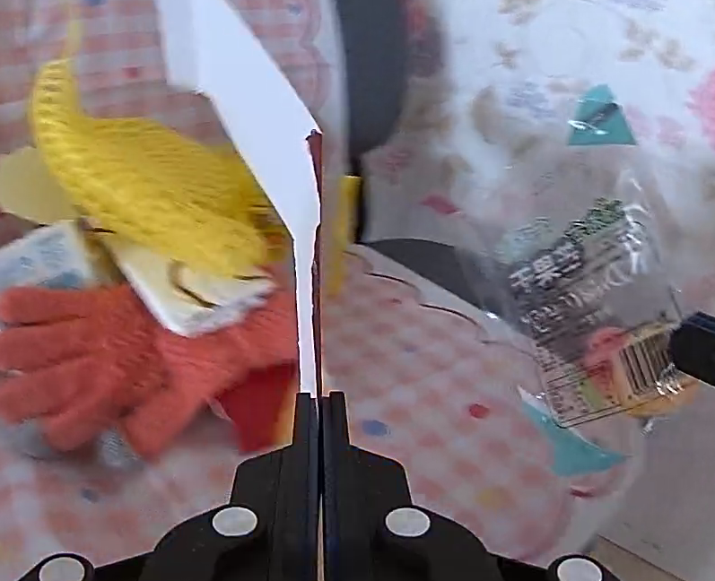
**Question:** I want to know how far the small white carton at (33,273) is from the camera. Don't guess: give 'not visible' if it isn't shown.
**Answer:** Somewhere near 10.1 inches.

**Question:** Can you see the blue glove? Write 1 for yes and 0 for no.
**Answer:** 0

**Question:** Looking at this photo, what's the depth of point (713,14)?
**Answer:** I'd say 19.5 inches.

